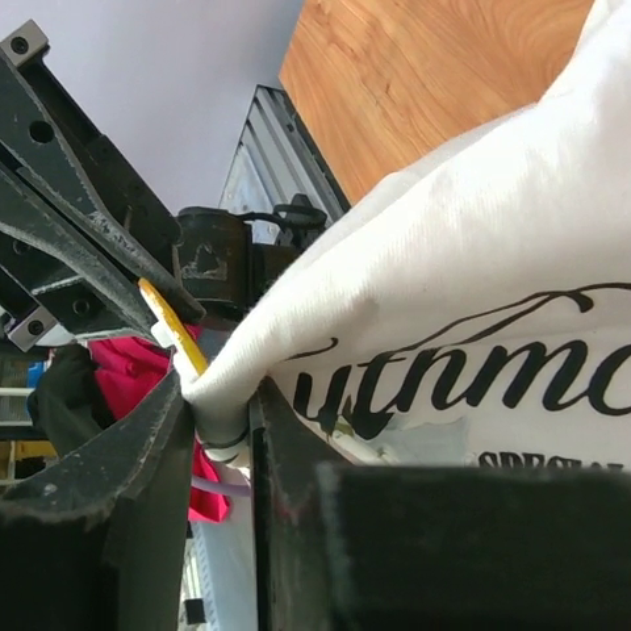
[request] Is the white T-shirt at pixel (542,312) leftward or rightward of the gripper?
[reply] Right
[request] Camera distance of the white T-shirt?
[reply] 4.5 inches
